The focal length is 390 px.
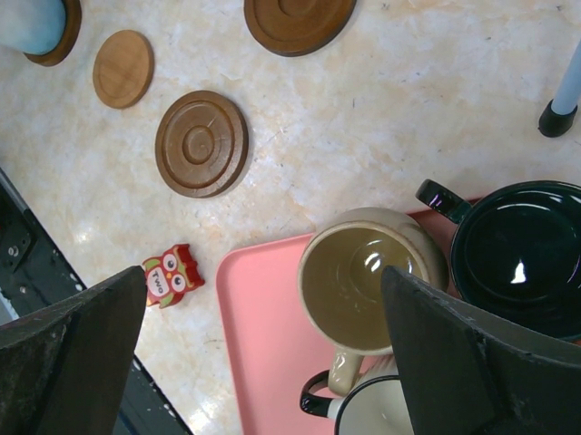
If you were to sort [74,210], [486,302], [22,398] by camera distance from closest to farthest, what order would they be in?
1. [22,398]
2. [486,302]
3. [74,210]

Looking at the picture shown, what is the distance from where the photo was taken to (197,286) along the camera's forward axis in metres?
0.398

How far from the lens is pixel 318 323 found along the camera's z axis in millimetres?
262

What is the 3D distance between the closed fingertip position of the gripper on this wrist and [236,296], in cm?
24.9

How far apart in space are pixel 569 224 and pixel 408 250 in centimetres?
11.4

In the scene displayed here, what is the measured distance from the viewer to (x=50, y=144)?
50.0cm

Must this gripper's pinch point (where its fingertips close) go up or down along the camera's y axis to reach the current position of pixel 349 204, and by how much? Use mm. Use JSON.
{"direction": "up", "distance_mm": 33}

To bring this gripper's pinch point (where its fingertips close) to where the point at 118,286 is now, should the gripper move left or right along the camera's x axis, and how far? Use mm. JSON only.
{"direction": "left", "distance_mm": 43}

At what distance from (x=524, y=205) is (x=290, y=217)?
0.187 metres

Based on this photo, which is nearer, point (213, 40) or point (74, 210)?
point (213, 40)

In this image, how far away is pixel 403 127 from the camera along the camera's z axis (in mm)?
330

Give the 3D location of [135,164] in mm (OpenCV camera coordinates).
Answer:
(-178, -61, 443)

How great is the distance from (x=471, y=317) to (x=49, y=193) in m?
0.546

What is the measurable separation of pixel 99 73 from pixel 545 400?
0.518 metres

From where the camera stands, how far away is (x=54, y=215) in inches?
19.54

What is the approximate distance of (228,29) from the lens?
39.6 cm

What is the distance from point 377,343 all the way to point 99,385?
0.610ft

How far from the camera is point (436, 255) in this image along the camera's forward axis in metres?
0.253

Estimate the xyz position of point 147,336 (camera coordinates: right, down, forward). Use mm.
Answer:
(-162, 135, 433)

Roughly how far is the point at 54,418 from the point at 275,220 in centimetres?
29.7

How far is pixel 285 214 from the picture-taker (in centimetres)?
37.0

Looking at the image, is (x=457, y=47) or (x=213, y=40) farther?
(x=213, y=40)

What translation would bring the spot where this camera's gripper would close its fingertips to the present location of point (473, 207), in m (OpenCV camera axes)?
(0.116, -0.027, 0.082)

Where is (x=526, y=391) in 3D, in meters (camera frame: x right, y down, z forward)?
(0.040, 0.030, 0.067)

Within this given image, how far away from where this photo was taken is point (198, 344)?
407 mm

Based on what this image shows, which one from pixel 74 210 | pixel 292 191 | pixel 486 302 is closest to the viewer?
pixel 486 302

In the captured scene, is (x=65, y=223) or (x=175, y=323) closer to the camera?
(x=175, y=323)
